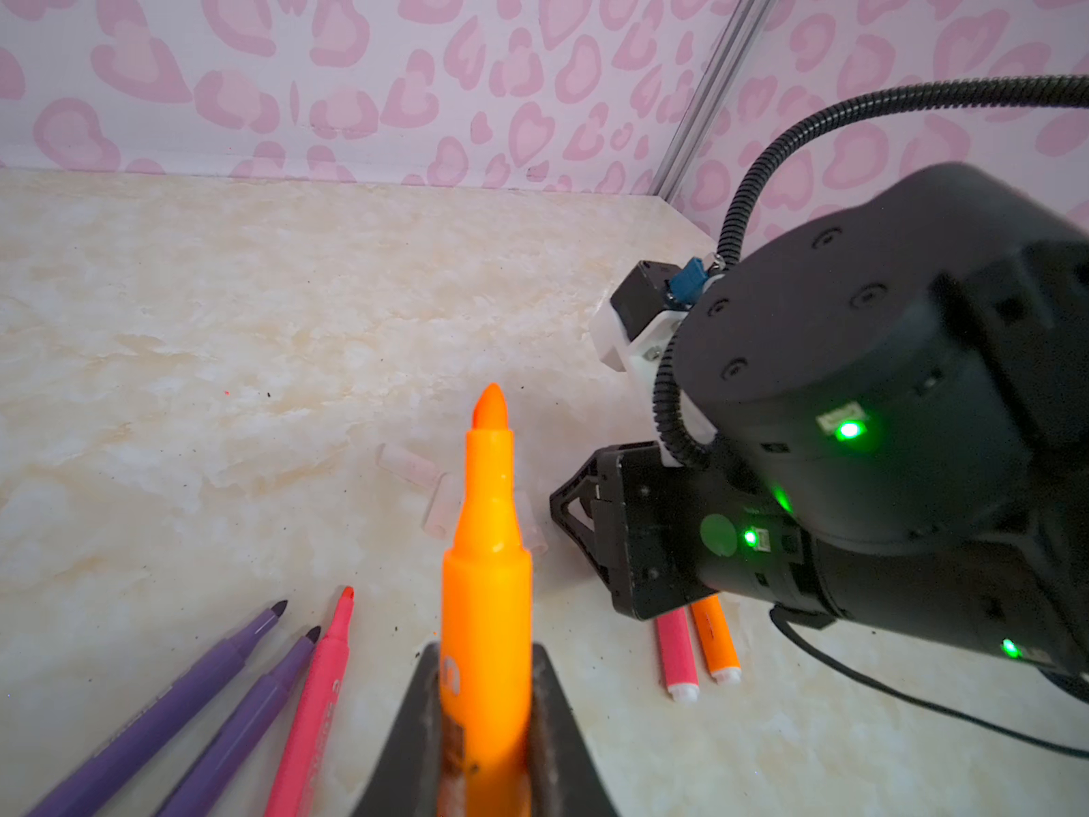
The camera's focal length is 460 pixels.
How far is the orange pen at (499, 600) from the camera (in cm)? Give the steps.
Actual size: about 1.4 cm
Edges: (442, 600), (531, 601)
Apparent size = sqrt((531 - 442)^2 + (601 - 600)^2) = 89 px
Distance = focal length * actual size / apparent size = 460 * 1.4 / 89 = 7.2 cm
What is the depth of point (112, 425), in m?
0.257
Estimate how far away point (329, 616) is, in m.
0.221
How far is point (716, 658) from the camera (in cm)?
25.0
